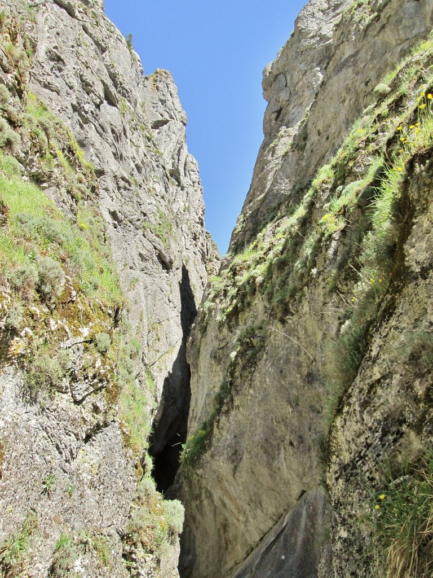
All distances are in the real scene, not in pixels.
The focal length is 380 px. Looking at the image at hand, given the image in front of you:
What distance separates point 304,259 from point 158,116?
103 ft

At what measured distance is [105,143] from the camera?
63.2ft

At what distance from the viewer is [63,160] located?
11992 mm

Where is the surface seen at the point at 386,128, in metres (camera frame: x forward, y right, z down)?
(8.51, 3.80, -3.57)

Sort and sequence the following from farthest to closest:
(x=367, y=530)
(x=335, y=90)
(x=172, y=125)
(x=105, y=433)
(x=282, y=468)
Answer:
(x=172, y=125), (x=335, y=90), (x=282, y=468), (x=105, y=433), (x=367, y=530)

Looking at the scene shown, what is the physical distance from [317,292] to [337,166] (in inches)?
155

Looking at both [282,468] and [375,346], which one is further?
[282,468]

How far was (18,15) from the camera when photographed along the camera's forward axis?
14852 mm

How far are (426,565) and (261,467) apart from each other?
27.3 feet

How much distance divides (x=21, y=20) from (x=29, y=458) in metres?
16.8

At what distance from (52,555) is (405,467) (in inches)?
214

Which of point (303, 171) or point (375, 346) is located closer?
point (375, 346)

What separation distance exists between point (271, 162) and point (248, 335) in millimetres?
12765

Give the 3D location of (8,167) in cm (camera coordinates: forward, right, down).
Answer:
(885, -484, -281)

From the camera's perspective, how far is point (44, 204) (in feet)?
31.0

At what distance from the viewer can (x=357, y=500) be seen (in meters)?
3.64

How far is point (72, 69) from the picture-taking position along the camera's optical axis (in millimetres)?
17938

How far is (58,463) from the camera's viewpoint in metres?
6.56

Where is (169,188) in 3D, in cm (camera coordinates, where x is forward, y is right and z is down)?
(3078, -376, -809)

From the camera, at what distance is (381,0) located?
587 inches

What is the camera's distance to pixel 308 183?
1591cm

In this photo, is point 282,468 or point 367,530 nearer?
point 367,530

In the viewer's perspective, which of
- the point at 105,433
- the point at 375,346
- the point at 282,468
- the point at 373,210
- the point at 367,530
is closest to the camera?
the point at 367,530
